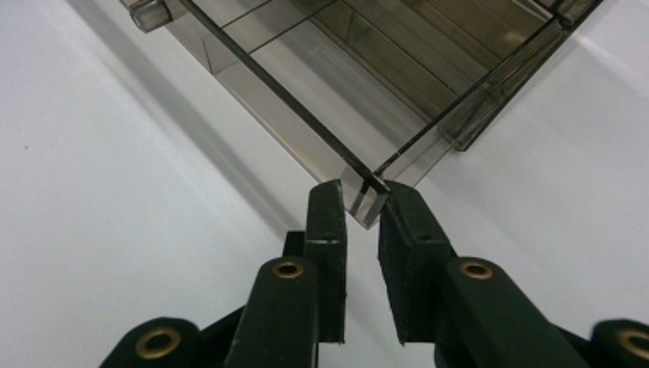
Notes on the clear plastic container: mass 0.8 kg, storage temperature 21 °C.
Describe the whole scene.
A see-through, smoky plastic container with straight walls sits on a plain white surface. A black gripper reaches in from the bottom of the picture, with its two fingertips at the nearest corner of the container.
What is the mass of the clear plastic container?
The clear plastic container has a mass of 0.8 kg.
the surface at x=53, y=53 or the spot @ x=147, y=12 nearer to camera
spot @ x=147, y=12
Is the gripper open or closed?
Slightly open
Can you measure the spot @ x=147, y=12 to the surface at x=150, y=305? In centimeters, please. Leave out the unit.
9.3
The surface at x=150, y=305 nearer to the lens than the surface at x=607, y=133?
yes
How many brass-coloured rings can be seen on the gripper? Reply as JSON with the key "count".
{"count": 4}
